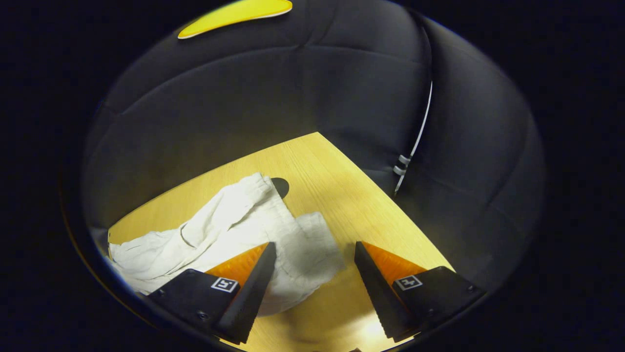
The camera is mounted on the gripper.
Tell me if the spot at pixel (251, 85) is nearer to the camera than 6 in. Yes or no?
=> No
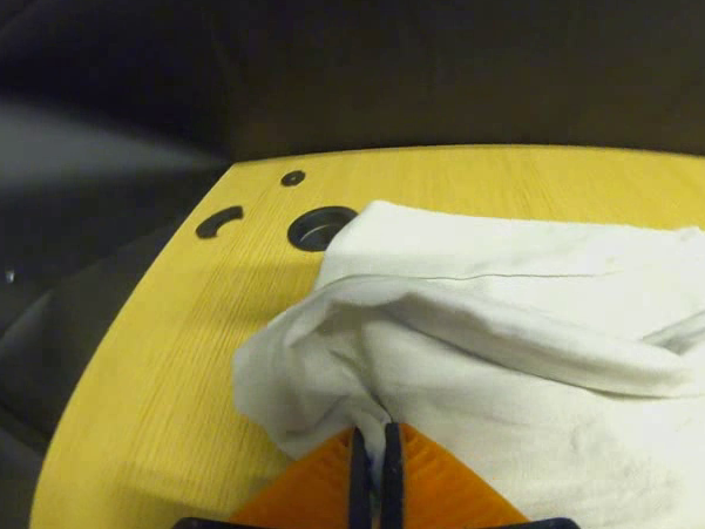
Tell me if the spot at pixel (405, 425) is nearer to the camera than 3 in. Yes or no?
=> No
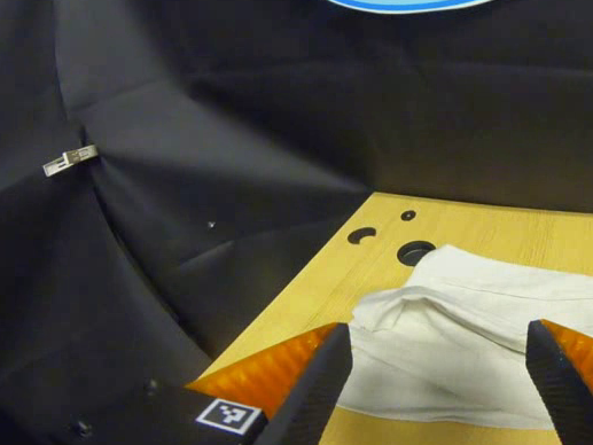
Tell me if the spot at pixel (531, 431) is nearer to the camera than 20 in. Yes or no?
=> Yes
